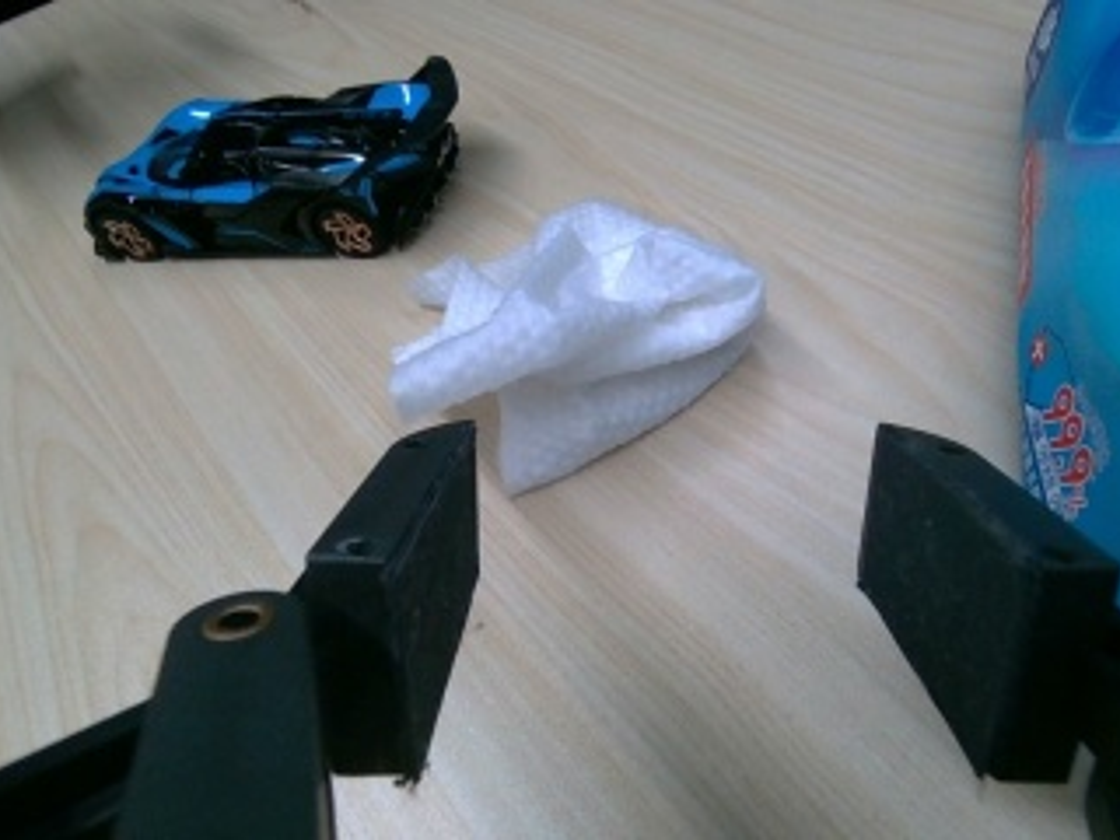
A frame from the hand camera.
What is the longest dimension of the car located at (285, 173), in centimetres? about 13.0 centimetres
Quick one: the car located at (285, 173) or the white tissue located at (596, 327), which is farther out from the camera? the car
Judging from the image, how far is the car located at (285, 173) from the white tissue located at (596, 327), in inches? about 5.6 inches
